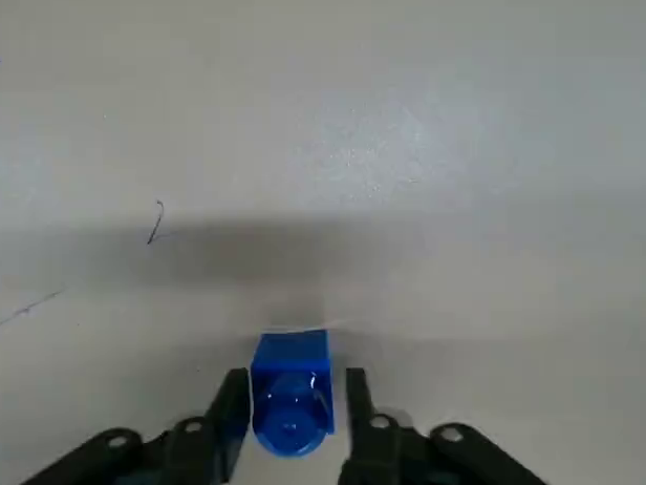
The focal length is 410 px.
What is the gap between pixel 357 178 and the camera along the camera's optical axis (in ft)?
0.599

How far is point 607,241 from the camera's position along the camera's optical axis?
7.35 inches

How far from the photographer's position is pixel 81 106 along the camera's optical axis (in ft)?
0.583

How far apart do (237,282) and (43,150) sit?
0.104 m

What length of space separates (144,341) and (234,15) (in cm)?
15.2

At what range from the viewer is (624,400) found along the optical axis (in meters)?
0.195

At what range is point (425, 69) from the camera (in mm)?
178

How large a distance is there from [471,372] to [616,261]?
0.277ft

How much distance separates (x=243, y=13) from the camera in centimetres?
17.5

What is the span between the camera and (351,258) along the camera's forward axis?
18.6cm

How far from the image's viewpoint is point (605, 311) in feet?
0.624

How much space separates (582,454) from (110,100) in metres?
0.277

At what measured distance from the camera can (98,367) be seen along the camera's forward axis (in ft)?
0.622

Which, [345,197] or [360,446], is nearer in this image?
[360,446]

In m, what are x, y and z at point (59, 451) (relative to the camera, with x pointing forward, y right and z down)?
(0.193, -0.127, 0.101)

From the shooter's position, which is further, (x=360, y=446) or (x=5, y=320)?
(x=5, y=320)

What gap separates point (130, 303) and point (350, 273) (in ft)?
0.337

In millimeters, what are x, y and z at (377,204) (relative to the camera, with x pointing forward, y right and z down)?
(184, 24, -17)

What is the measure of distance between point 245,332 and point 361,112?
0.113 m

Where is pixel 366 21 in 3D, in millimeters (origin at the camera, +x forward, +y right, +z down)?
(176, 19, -96)

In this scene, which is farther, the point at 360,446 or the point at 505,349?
the point at 505,349
